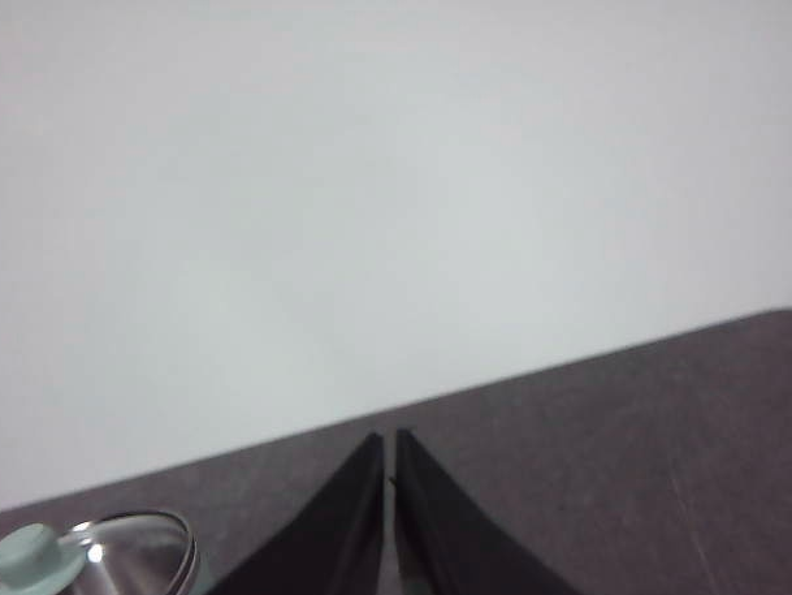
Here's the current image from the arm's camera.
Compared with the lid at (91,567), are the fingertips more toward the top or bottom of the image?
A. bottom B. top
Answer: B
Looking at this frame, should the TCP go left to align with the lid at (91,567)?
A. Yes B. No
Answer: A
